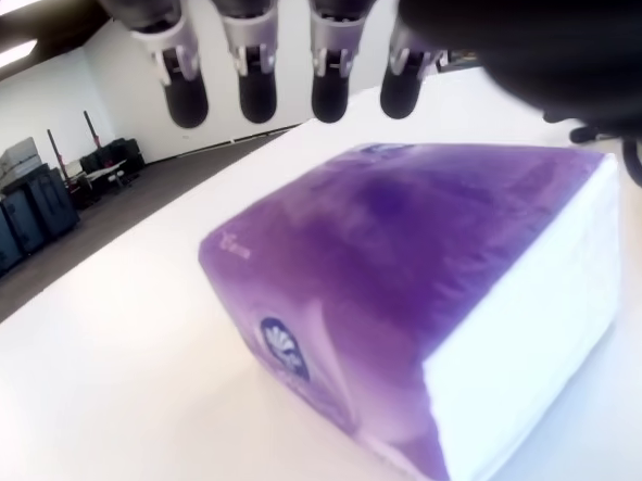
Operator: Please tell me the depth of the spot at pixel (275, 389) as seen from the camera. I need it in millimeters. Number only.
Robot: 195
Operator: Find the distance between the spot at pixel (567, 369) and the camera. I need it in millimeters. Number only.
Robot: 134
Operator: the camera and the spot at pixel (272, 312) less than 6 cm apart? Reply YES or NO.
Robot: NO
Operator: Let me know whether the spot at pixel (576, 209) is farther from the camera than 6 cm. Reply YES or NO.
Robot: YES
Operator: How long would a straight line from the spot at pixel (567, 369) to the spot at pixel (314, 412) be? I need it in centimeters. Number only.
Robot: 10.0
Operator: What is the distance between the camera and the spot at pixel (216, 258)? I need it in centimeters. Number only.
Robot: 16.2
